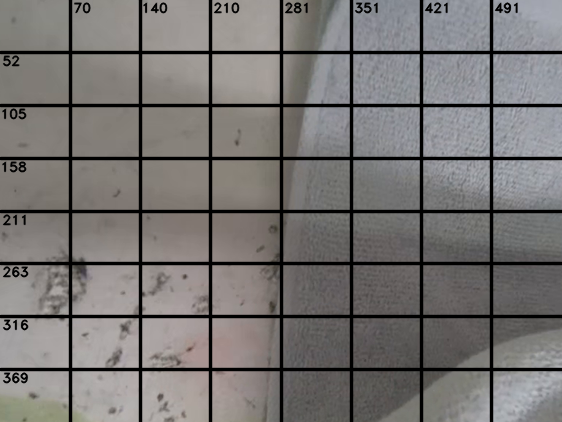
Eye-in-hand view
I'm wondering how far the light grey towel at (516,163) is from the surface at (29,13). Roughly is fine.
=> 151 mm
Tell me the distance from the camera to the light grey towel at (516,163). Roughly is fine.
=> 173 mm
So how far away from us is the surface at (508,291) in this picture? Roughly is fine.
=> 175 mm
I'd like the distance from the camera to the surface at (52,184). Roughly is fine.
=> 151 mm
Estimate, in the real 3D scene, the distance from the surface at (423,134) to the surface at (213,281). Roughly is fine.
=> 81 mm
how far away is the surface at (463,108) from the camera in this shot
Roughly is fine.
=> 166 mm
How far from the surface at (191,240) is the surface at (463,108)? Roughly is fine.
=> 98 mm
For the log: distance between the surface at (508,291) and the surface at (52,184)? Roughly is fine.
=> 150 mm
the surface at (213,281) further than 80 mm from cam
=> yes
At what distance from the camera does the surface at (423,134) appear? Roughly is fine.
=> 164 mm
